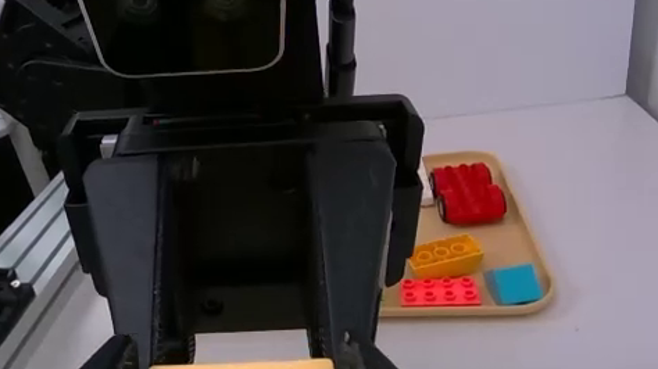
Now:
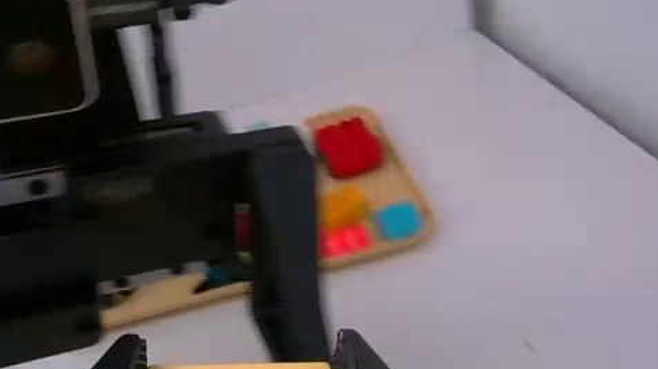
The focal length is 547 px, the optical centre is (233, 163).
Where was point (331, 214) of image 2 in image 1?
[440, 260]
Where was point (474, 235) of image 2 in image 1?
[598, 318]
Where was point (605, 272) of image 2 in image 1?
out of view
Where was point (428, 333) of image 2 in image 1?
out of view
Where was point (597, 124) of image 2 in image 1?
out of view
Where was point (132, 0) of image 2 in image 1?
moved
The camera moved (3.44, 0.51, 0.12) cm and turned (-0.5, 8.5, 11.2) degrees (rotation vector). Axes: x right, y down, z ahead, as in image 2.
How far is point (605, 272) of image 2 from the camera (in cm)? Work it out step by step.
In image 1: out of view, so can't triangulate
Depth by eye ≈ 39.2 cm
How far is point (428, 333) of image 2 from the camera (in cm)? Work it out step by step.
In image 1: out of view, so can't triangulate
Depth by eye ≈ 39.7 cm
